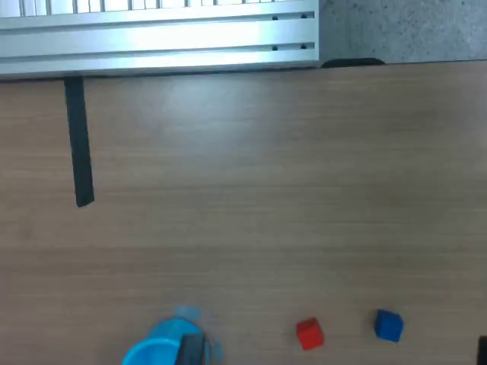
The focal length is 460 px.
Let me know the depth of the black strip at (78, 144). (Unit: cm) Close to 57.7 centimetres.
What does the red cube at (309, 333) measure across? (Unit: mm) About 30 millimetres.
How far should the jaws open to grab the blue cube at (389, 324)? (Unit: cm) The blue cube at (389, 324): about 3.3 centimetres.
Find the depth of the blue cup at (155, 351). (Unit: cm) That's 60.0 centimetres.
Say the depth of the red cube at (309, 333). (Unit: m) Roughly 0.559 metres.
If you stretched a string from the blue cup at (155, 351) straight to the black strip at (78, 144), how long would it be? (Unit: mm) About 279 millimetres.
